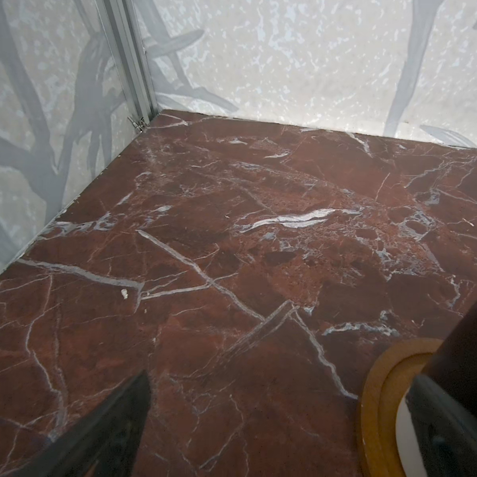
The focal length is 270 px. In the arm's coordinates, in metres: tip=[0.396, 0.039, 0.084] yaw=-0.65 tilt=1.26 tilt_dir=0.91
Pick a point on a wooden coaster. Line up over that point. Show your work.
Wooden coaster: at (400, 363)
Spot straight below the gripper: (270, 442)
Error right in the image ≈ 0.081 m
Error up in the image ≈ 0.036 m
Image right, in the arm's axes = (cos(yaw), sin(yaw)) = (cos(-0.65), sin(-0.65)) = (0.796, -0.605)
Image up, in the arm's axes = (-sin(yaw), cos(yaw)) = (0.605, 0.796)
Move = error right * image right + error up * image up = 0.081 * (0.796, -0.605) + 0.036 * (0.605, 0.796) = (0.086, -0.020) m
New position = tip + move = (0.396, 0.039) + (0.086, -0.020) = (0.482, 0.019) m
Distance to move = sqrt(0.086^2 + (-0.020)^2) = 0.088 m
Lined up to begin with (within 0.02 m)? 0.088 >= 0.02, so no
